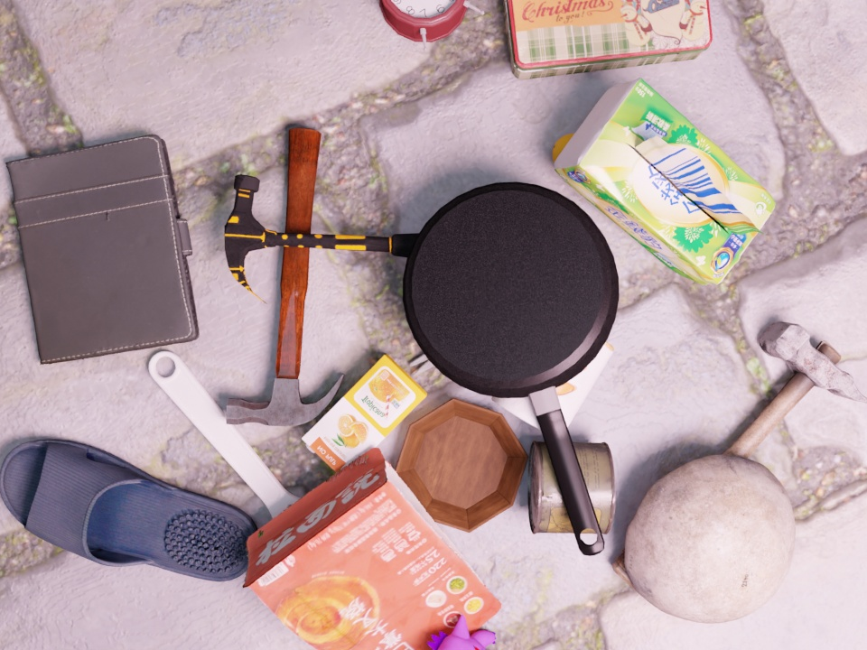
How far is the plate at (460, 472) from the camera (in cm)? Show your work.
Opposite edges: (430, 411), (495, 516)
Physical size parallel to the image plane ≈ 12.6 cm
Apparent size = √((495 − 430)² + (516 − 411)²) = 123 px
Focal length ≈ 830 px
Distance from the camera = focal length × physical size / apparent size = 830 × 12.6 / 123 = 85.0 cm
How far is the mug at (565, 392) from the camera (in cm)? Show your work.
Opposite edges: (496, 404), (613, 347)
Physical size parallel to the image plane ≈ 12.8 cm
Apparent size = √((613 − 496)² + (404 − 347)²) = 130 px
Distance from the camera = focal length × physical size / apparent size = 830 × 12.8 / 130 = 81.7 cm
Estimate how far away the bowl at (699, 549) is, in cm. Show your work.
Opposite edges: (625, 538), (795, 538)
Physical size parallel to the image plane ≈ 16.3 cm
Apparent size = 795 − 625 = 170 px
Distance from the camera = focal length × physical size / apparent size = 830 × 16.3 / 170 = 79.6 cm
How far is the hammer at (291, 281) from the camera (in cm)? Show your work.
Opposite edges: (319, 132), (252, 423)
Physical size parallel to the image plane ≈ 30.1 cm
Apparent size = √((319 − 252)² + (423 − 132)²) = 299 px
Distance from the camera = focal length × physical size / apparent size = 830 × 30.1 / 299 = 83.6 cm
